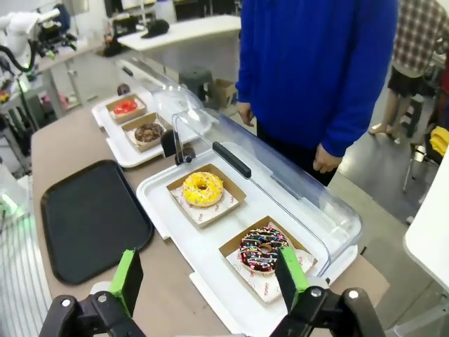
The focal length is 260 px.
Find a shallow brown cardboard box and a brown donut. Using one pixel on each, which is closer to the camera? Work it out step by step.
Shallow brown cardboard box: pixel (229, 185), depth: about 61.4 cm
Brown donut: pixel (150, 131), depth: about 80.3 cm
Comparison: 61.4 < 80.3
Answer: shallow brown cardboard box
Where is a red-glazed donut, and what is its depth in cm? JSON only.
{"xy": [125, 107], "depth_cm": 92.2}
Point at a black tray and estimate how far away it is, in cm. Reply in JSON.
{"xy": [94, 217], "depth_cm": 61.7}
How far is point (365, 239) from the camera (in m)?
1.348
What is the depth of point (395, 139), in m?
1.860
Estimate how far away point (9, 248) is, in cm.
58.0
